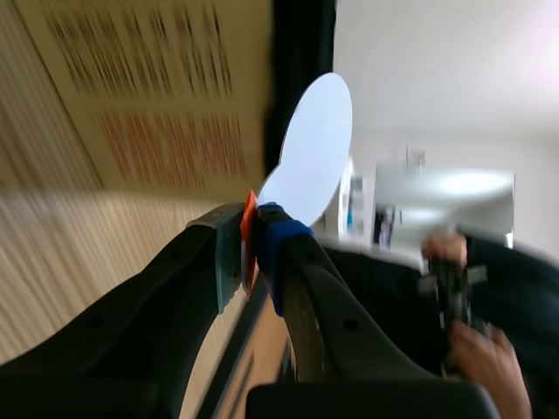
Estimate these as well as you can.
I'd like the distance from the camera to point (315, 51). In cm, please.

11.9 cm

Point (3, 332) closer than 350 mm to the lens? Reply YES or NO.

YES

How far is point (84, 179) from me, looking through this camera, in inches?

6.6 in

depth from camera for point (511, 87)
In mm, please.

1701 mm

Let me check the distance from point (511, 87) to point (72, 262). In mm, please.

2074 mm

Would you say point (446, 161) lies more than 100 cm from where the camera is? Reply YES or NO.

YES

